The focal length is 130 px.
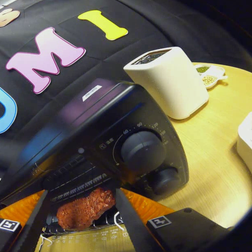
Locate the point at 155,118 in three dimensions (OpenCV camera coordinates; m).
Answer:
(0.024, -0.007, 0.105)

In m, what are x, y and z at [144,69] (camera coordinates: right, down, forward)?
(0.046, -0.128, 0.248)

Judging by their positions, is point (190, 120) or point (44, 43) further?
point (44, 43)

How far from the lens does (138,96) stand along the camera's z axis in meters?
0.10

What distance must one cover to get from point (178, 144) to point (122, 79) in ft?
2.03

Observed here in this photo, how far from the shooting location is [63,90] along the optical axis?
0.59 meters

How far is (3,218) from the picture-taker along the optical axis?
4.1 centimetres

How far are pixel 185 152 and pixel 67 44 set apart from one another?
70.8 cm

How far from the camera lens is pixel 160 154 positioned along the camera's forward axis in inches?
3.88

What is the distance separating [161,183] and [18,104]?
0.73 m

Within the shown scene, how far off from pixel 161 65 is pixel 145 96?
0.17m

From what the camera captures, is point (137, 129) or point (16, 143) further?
point (16, 143)

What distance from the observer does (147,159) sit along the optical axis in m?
0.10

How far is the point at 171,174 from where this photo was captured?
121 mm

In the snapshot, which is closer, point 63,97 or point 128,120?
point 128,120

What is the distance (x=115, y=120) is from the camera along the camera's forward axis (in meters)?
0.10

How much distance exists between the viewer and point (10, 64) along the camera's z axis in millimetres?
432
